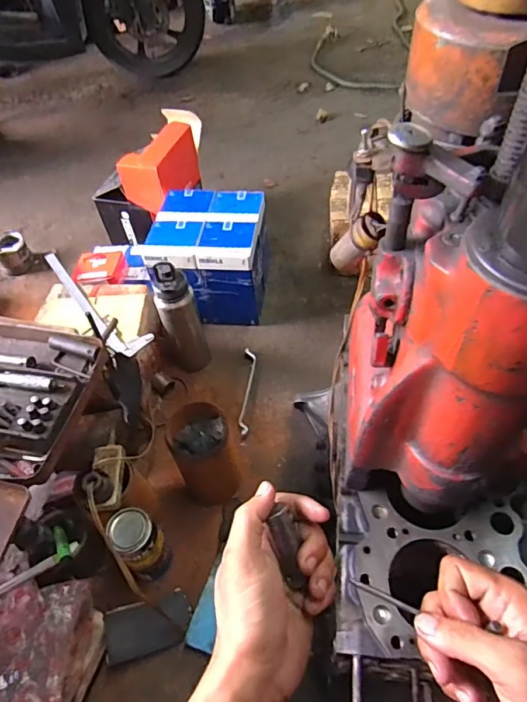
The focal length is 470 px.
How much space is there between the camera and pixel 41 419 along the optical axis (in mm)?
557

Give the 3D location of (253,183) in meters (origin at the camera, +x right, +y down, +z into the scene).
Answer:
(-0.034, -0.552, 1.550)

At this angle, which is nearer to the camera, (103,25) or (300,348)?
(300,348)

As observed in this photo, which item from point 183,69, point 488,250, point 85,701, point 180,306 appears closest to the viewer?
point 488,250

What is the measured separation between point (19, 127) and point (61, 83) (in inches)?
16.64

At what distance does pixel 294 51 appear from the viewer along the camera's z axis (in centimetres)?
213.3

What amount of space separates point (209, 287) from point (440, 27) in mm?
765

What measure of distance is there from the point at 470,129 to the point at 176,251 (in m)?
0.74

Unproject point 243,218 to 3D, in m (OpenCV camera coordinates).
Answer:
(-0.045, -0.300, 1.061)

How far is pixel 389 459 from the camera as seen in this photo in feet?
1.59

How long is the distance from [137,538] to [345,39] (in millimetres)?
2307

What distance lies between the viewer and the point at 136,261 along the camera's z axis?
1161 millimetres

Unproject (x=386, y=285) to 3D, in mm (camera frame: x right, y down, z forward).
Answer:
(99, -53, 378)

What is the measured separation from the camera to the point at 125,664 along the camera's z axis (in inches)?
28.94

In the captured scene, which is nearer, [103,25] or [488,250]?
[488,250]

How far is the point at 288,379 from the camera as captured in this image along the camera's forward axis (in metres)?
1.04

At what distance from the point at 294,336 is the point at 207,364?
0.718 feet

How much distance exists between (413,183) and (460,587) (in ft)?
0.89

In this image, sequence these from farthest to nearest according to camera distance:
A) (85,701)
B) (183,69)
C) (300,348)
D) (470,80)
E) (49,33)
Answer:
1. (183,69)
2. (49,33)
3. (300,348)
4. (85,701)
5. (470,80)

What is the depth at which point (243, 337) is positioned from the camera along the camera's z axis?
113.5 centimetres

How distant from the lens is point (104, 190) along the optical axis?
1228mm

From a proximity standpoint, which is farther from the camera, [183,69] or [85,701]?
[183,69]

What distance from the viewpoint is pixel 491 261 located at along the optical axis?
270mm
